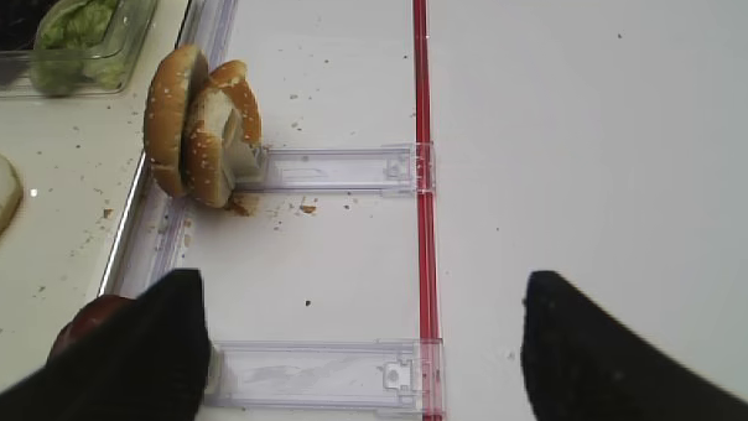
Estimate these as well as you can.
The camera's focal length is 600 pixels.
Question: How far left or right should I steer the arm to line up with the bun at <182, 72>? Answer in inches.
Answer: 4.0 left

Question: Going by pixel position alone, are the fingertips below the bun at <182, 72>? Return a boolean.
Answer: True

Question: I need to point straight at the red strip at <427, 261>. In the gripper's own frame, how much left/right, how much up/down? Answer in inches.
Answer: 1.5 right / 4.9 down

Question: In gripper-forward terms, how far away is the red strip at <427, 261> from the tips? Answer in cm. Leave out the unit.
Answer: 21.7

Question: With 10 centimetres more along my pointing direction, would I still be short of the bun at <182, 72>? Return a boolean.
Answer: True

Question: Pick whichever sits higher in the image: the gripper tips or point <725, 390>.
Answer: The gripper tips

